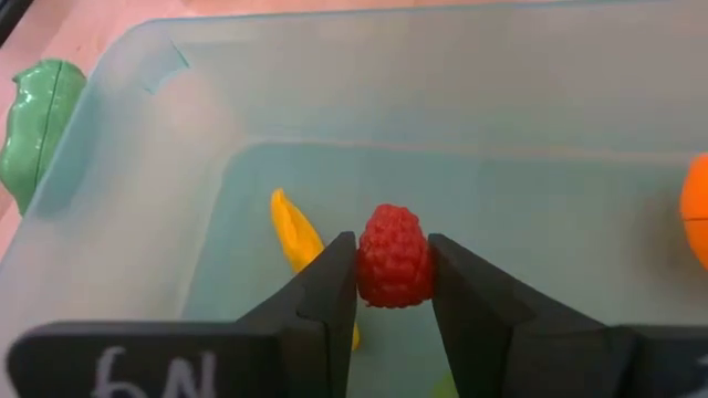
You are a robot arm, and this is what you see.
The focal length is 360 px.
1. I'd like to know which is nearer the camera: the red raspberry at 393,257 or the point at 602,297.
red raspberry at 393,257
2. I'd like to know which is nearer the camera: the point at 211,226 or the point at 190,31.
point at 190,31
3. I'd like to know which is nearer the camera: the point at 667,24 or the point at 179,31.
point at 667,24
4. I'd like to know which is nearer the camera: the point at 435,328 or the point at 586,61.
point at 586,61
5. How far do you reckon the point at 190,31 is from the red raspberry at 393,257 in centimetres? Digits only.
10
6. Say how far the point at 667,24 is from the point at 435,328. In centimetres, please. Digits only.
11
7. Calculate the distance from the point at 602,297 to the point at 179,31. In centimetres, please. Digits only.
17
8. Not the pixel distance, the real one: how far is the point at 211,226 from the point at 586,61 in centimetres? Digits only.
16
